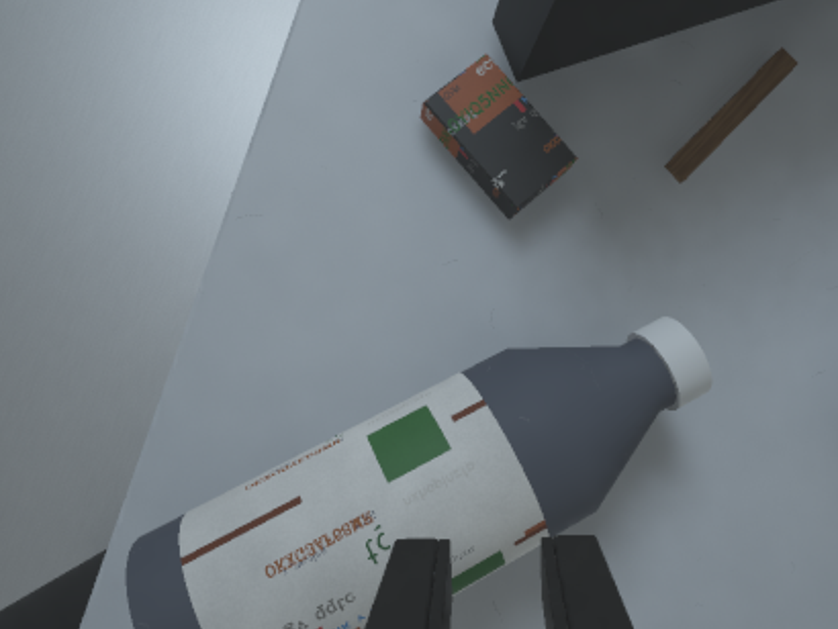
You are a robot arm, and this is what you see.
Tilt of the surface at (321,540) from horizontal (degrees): 15
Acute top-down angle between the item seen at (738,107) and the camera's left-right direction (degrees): 45
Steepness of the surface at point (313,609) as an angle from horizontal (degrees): 14
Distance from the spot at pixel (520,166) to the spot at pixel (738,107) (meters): 0.103
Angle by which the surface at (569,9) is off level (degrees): 90
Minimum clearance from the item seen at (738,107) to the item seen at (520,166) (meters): 0.041
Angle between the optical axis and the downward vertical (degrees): 8
